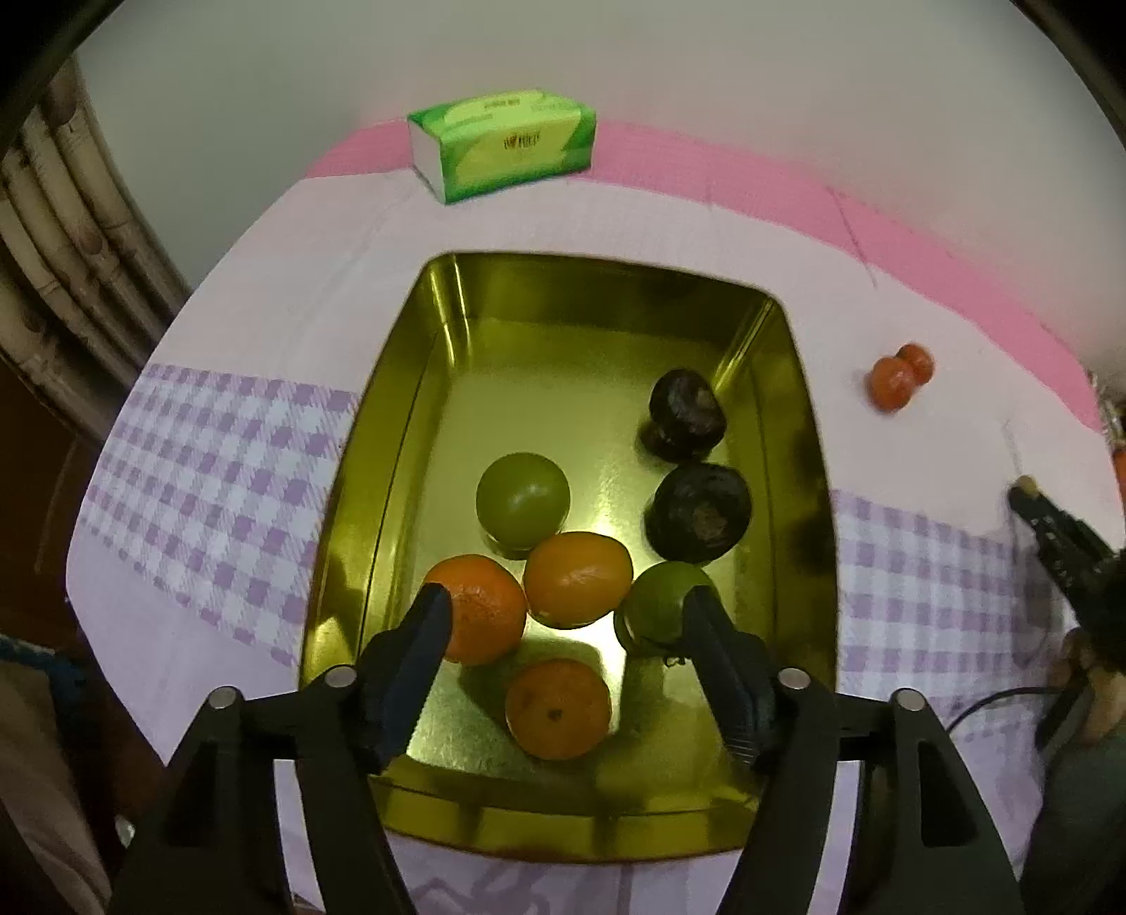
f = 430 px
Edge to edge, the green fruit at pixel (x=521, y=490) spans 0.036 m.
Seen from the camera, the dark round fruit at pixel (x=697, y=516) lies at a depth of 0.160 m.
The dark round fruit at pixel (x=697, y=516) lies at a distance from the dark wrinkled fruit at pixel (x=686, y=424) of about 0.040 m.
